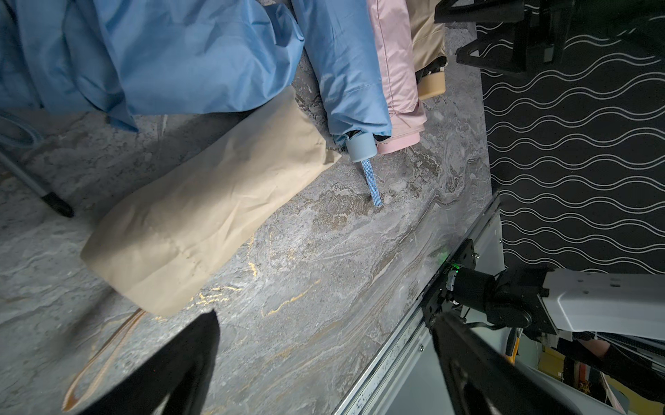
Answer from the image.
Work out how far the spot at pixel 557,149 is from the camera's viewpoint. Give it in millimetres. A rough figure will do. 491 mm
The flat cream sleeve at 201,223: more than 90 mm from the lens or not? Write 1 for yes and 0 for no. 1
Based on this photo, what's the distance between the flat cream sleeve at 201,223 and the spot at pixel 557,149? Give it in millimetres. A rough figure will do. 673 mm
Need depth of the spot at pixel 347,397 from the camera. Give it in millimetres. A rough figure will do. 293 mm
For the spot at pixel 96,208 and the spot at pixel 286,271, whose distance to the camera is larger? the spot at pixel 286,271
